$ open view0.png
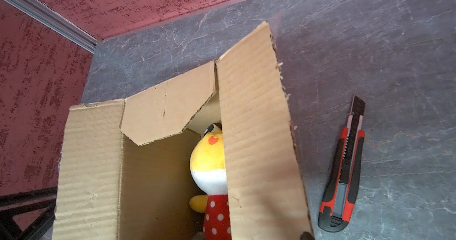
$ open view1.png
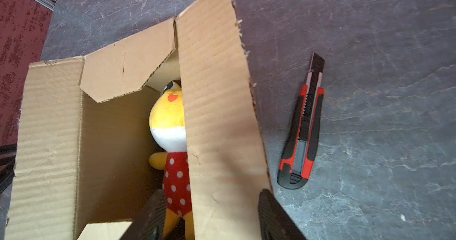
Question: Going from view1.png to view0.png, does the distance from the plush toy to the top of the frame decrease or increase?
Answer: Increase

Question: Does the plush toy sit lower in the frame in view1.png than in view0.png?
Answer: No

